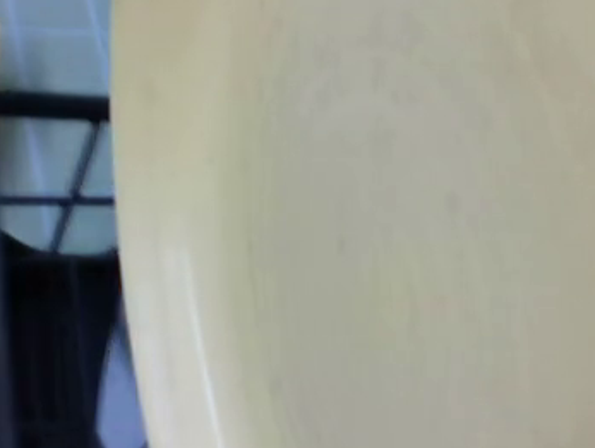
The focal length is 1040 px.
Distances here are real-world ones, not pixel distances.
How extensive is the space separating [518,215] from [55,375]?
0.272 meters

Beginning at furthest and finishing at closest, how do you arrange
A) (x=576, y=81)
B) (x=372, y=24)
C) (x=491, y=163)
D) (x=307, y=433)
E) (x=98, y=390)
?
1. (x=98, y=390)
2. (x=307, y=433)
3. (x=372, y=24)
4. (x=491, y=163)
5. (x=576, y=81)

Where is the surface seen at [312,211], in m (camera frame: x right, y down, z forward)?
(0.003, -0.002, 0.190)

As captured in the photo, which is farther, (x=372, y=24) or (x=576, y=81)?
(x=372, y=24)

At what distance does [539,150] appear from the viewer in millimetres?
126

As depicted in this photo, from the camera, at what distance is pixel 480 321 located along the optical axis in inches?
5.67

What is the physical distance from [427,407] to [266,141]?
6.5 cm

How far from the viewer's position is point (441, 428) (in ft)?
0.513

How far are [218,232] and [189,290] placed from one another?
0.015m

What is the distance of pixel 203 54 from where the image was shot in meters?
0.211

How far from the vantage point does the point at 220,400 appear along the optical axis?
222mm

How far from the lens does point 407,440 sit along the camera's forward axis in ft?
0.547

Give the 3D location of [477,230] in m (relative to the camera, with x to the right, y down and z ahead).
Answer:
(0.024, 0.001, 0.143)

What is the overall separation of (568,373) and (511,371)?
0.014m

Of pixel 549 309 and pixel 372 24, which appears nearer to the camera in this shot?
pixel 549 309

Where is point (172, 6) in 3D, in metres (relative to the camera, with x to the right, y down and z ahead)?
(-0.025, -0.044, 0.210)

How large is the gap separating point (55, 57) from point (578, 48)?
0.387m

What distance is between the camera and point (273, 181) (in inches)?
7.94

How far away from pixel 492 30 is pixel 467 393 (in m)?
0.050

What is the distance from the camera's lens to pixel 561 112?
0.121 metres

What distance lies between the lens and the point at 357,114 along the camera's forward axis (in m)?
0.171

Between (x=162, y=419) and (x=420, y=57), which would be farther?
(x=162, y=419)

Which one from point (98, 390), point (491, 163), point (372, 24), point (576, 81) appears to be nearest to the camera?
point (576, 81)
